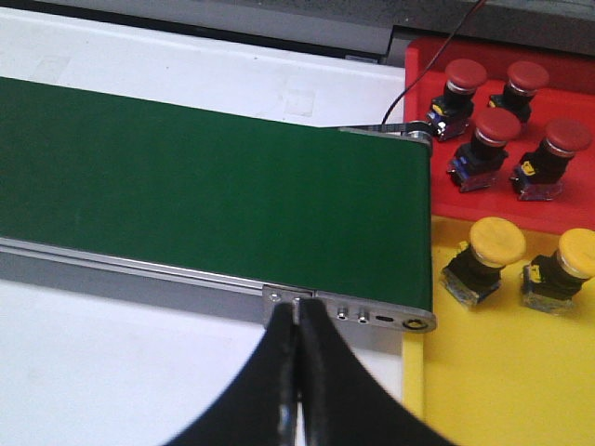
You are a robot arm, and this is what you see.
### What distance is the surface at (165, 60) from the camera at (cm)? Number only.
53.6

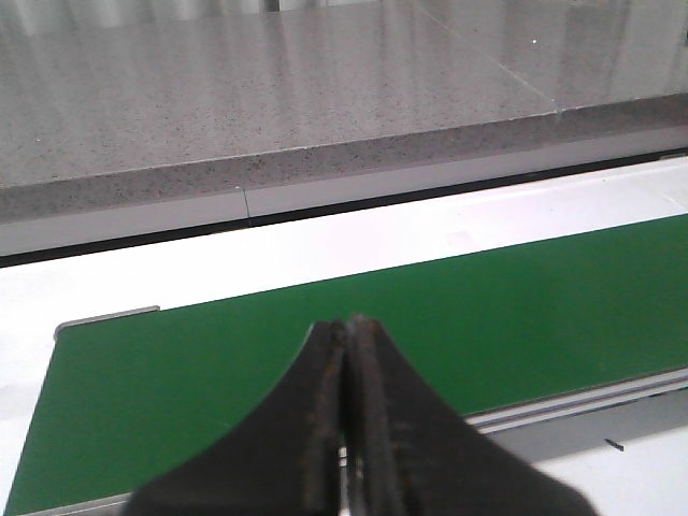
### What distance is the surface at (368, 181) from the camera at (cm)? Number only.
65.3

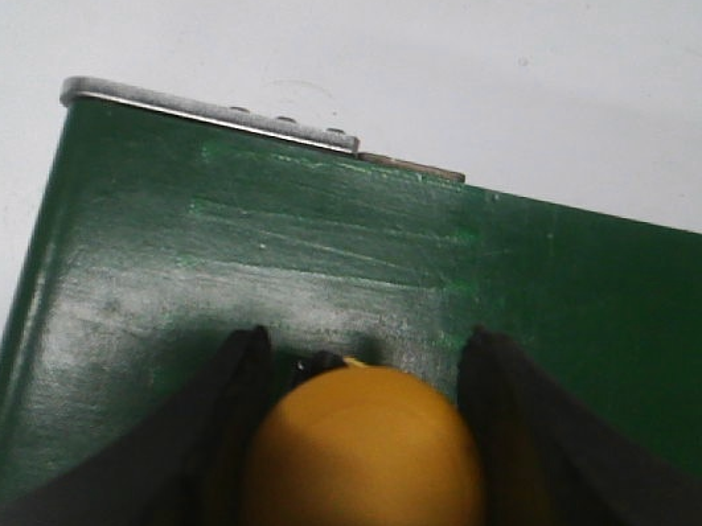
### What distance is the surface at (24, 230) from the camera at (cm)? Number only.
23.1

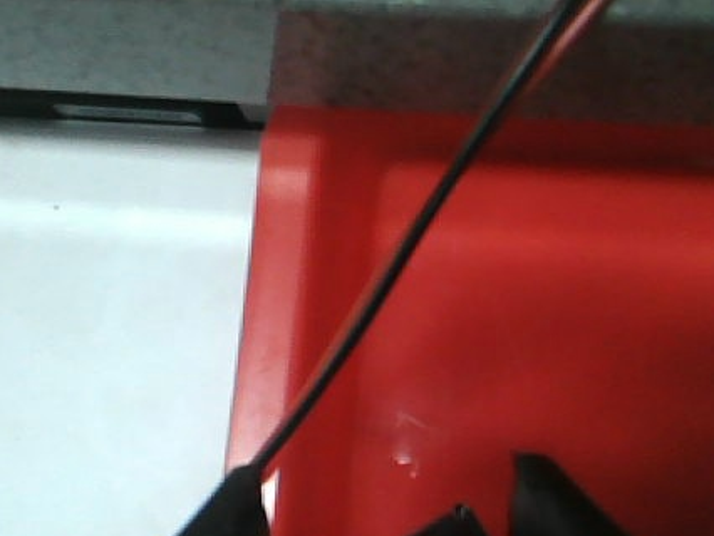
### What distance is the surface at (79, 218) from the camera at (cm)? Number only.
22.1

